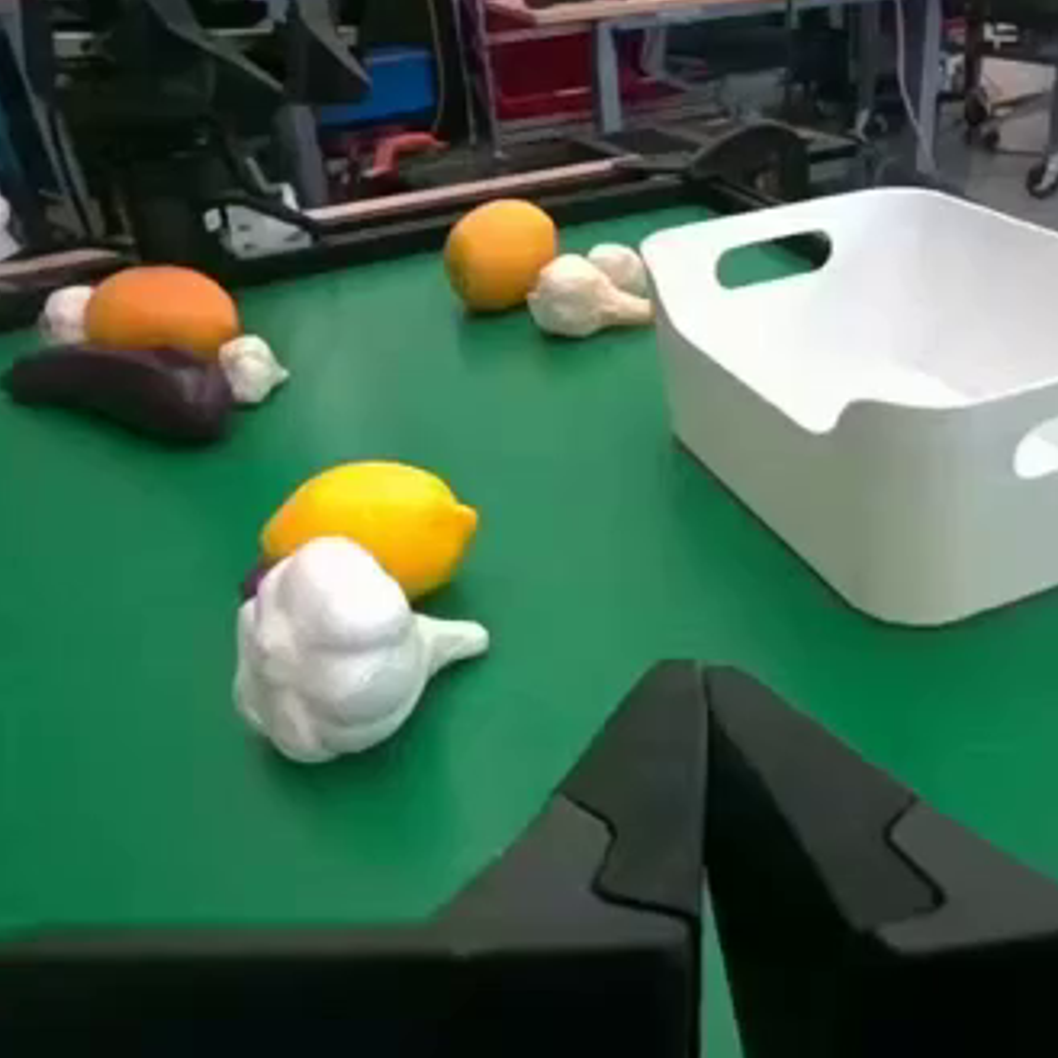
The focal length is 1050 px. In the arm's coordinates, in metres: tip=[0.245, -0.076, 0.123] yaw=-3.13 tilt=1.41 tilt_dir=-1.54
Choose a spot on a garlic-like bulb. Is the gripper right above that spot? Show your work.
Garlic-like bulb: at (342, 657)
Where the gripper would land: below the picture
Gap right in the picture: about -0.089 m
Gap up in the picture: about 0.128 m
Picture right, in the arm's axes = (cos(yaw), sin(yaw)) = (cos(-3.13), sin(-3.13)) = (-1.000, -0.012)
Picture up, in the arm's axes = (-sin(yaw), cos(yaw)) = (0.012, -1.000)
Move = gap right * picture right + gap up * picture up = -0.089 * (-1.000, -0.012) + 0.128 * (0.012, -1.000) = (0.091, -0.127) m
Goal = tip + move = (0.245, -0.076) + (0.091, -0.127) = (0.336, -0.203) m
Length of the move = sqrt(0.091^2 + (-0.127)^2) = 0.156 m
Lined up (within 0.02 m)? 0.156 >= 0.02, so no
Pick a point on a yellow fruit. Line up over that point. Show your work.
Yellow fruit: at (381, 503)
Where the gripper would land: below the picture
Gap right in the picture: about -0.093 m
Gap up in the picture: about 0.204 m
Picture right, in the arm's axes = (cos(yaw), sin(yaw)) = (cos(-3.13), sin(-3.13)) = (-1.000, -0.012)
Picture up, in the arm's axes = (-sin(yaw), cos(yaw)) = (0.012, -1.000)
Move = gap right * picture right + gap up * picture up = -0.093 * (-1.000, -0.012) + 0.204 * (0.012, -1.000) = (0.095, -0.203) m
Goal = tip + move = (0.245, -0.076) + (0.095, -0.203) = (0.340, -0.279) m
Length of the move = sqrt(0.095^2 + (-0.203)^2) = 0.224 m
Already lined up (within 0.02 m)? 0.224 >= 0.02, so no
